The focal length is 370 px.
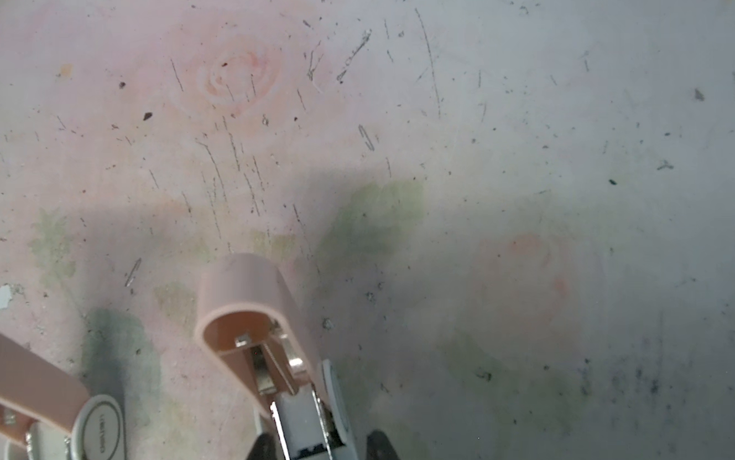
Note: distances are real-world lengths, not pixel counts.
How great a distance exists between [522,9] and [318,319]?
0.154m

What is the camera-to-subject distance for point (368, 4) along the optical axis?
0.177 meters

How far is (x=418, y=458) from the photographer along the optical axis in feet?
0.453

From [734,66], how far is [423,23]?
0.401ft

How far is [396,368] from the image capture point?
144mm

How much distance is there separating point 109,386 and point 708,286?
0.759 feet

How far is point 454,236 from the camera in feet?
0.510

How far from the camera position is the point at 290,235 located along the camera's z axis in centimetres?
15.4

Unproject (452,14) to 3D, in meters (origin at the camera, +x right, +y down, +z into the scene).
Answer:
(0.036, -0.090, 0.177)

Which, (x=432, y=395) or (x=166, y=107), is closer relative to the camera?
(x=432, y=395)

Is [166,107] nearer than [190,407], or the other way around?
[190,407]

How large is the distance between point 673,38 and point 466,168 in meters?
0.099

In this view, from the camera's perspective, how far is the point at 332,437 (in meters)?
0.124

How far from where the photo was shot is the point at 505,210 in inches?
6.23

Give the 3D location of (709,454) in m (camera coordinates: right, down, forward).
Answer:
(0.114, 0.071, 0.142)

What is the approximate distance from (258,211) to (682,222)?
0.537 ft

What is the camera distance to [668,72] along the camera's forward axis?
0.172 meters

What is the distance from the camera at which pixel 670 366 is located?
148 millimetres

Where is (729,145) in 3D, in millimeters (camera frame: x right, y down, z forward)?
(137, -31, 166)

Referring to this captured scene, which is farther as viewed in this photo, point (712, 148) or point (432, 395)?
point (712, 148)

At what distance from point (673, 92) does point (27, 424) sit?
0.271m
